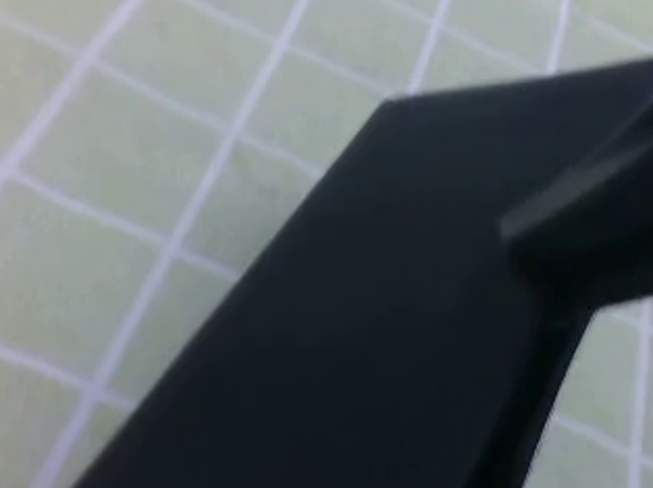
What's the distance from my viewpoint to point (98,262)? Estimated at 268 millimetres.
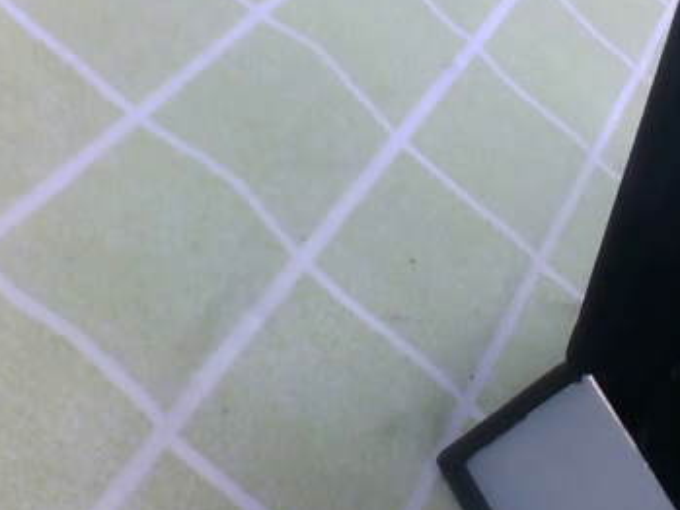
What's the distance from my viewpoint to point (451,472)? Estimated at 200 millimetres.
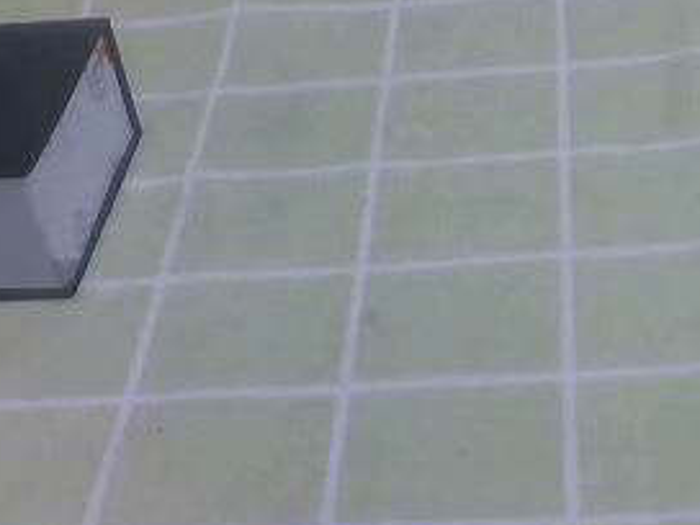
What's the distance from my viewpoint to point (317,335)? Estimated at 352 millimetres.
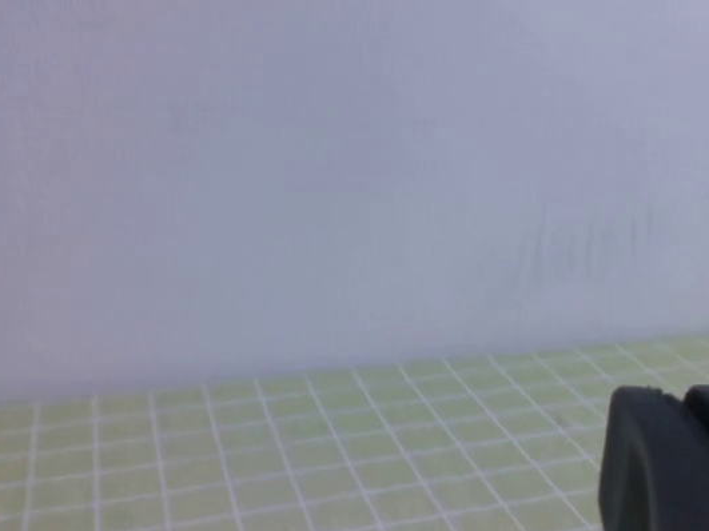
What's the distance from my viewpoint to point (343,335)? Estimated at 707 millimetres.
